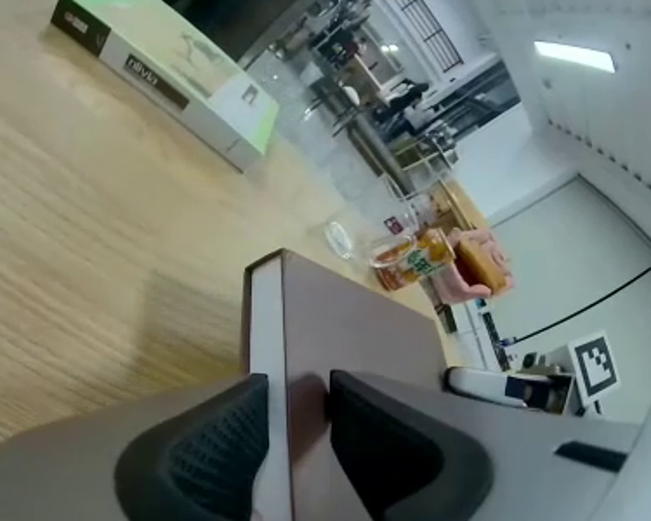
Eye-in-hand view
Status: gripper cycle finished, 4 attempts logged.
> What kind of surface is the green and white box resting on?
A light wood-grain tabletop
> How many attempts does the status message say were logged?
The status message says 4 attempts were logged.
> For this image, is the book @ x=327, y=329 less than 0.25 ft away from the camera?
No
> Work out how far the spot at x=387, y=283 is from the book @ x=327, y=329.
1 ft
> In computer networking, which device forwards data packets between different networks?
A router
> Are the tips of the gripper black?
Yes, they are black.
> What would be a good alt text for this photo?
A gripper with black fingertips holds a brownish-grey, book-like object above a table in a bright room.
